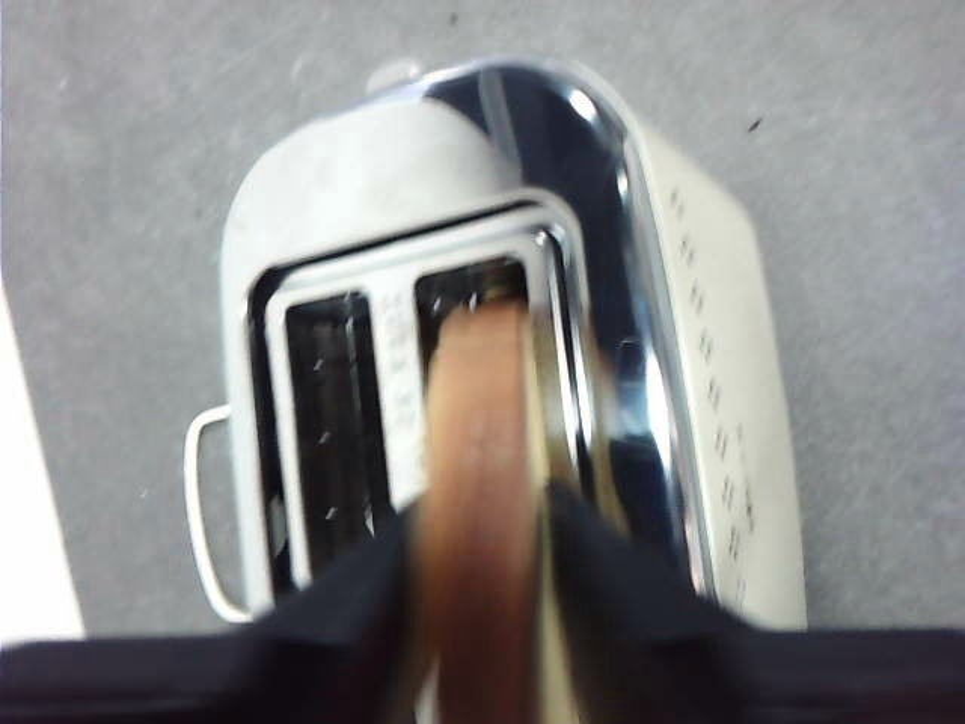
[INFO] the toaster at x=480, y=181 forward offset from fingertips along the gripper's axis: 0.081 metres.
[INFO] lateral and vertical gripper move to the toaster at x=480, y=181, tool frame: 0.005 metres to the left and 0.052 metres up.
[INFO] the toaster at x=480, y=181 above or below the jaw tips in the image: Above.
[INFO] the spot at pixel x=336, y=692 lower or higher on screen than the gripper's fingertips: Lower.
